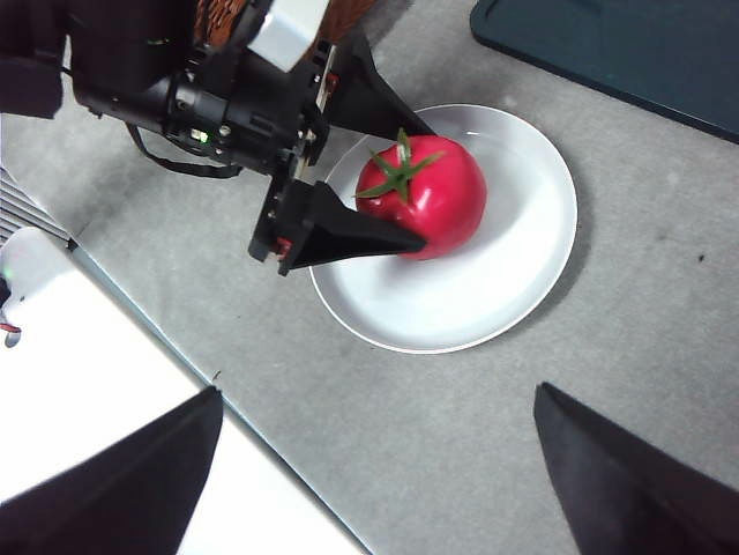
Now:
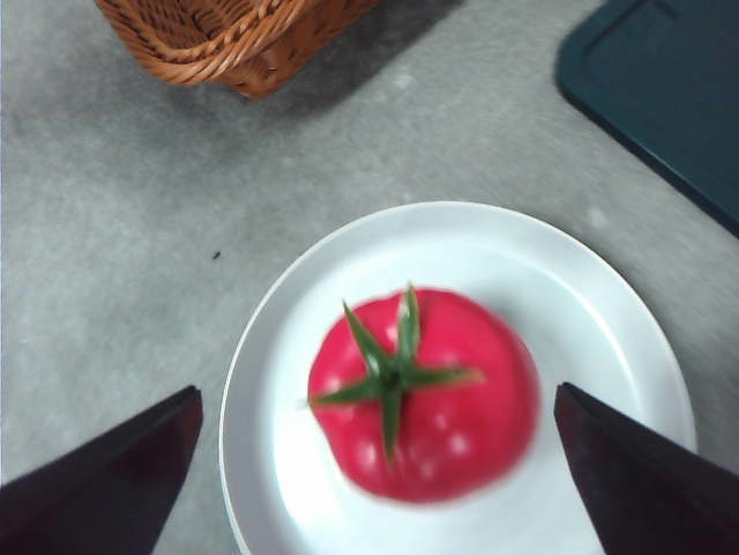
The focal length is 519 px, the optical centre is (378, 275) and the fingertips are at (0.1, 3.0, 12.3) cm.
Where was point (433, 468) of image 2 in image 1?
[428, 214]
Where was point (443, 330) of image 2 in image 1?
[423, 148]
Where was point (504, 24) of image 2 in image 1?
[436, 12]
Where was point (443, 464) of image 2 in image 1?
[432, 211]
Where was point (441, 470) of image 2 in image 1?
[432, 213]
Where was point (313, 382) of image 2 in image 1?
[358, 190]
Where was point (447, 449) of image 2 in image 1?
[432, 203]
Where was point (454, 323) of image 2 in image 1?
[428, 145]
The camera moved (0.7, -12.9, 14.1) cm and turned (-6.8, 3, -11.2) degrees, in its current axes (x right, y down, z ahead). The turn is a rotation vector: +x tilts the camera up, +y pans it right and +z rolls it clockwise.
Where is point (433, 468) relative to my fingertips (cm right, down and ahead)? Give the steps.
In image 1: (428, 214)
Lens distortion: small
Corrected for the turn = (428, 214) rotated by (6.8, -3, 11.2) degrees = (419, 160)
Disparity in y = 160 − 468 = -308 px
Pixels from centre = 160 − 275 = -115 px
Depth = (focal length × move down − pixels from centre × move ahead) ÷ disparity = (519 × (-12.9) − (-115) × 14.1) ÷ (-308) = (-6695.1 − (-1621.5)) ÷ (-308) = -5073.6 ÷ (-308) = 16.5 cm
Right of the camera = (x − centre x) × depth ÷ focal length = (433 − 378) × 16.5 ÷ 519 = 1.7 cm
Down from the camera = (y − centre y) × depth ÷ focal length = (468 − 275) × 16.5 ÷ 519 = 6.1 cm
Offset = (right, down, depth) − fingertips = (1.7, 6.1, 16.5) − (0.1, 3.0, 12.3) = (1.6, 3.1, 4.2) cm
Is that point where the fingertips would close? no
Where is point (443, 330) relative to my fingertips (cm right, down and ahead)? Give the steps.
In image 1: (423, 148)
Lens distortion: small
Corrected for the turn = (423, 148) rotated by (6.8, -3, 11.2) degrees = (428, 91)
Disparity in y = 91 − 330 = -239 px
Pixels from centre = 91 − 275 = -184 px
Depth = (focal length × move down − pixels from centre × move ahead) ÷ disparity = (519 × (-12.9) − (-184) × 14.1) ÷ (-239) = (-6695.1 − (-2594.4)) ÷ (-239) = -4100.7 ÷ (-239) = 17.2 cm
Right of the camera = (x − centre x) × depth ÷ focal length = (443 − 378) × 17.2 ÷ 519 = 2.2 cm
Down from the camera = (y − centre y) × depth ÷ focal length = (330 − 275) × 17.2 ÷ 519 = 1.8 cm
Offset = (right, down, depth) − fingertips = (2.2, 1.8, 17.2) − (0.1, 3.0, 12.3) = (2.1, -1.2, 4.9) cm
Is that point where the fingertips would close? no
